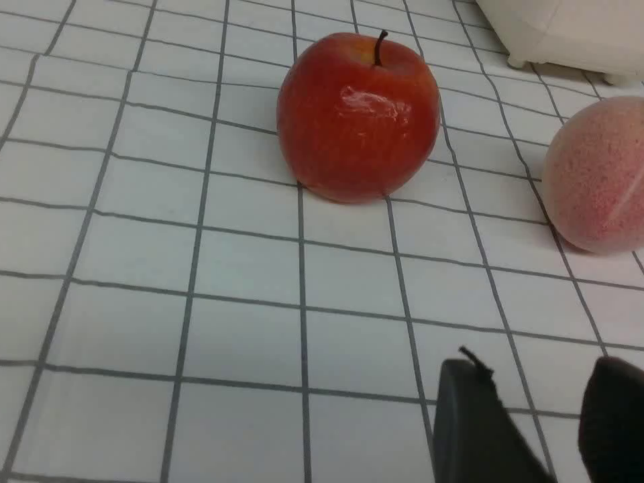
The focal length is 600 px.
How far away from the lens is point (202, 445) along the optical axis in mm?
202

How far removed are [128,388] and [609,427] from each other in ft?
0.52

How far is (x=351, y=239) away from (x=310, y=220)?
0.02m

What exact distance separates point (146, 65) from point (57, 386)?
0.732 feet

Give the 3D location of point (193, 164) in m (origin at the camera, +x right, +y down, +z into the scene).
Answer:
(-0.065, -0.039, 0.304)

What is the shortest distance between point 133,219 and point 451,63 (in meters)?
0.29

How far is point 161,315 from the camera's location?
0.23m

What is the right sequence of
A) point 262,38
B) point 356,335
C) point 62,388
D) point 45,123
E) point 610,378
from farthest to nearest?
point 262,38
point 45,123
point 356,335
point 62,388
point 610,378

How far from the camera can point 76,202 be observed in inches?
10.41

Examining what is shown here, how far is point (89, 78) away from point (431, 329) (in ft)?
0.75

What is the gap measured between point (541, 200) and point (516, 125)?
0.08 meters

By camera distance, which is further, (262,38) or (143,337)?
(262,38)

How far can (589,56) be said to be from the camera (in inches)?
17.54

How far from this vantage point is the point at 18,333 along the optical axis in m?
0.21

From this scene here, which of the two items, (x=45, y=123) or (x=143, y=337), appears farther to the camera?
(x=45, y=123)

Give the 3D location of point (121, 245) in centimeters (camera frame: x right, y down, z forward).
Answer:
(-8.5, 0.2, 25.4)

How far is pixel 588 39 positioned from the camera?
436 mm

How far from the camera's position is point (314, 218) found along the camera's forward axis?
300 mm

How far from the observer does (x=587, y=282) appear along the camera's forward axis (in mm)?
325

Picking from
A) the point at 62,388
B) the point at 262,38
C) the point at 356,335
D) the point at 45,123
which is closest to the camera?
the point at 62,388

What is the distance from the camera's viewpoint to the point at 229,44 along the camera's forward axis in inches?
16.05

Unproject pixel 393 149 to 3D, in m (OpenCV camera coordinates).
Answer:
(0.032, -0.042, 0.277)
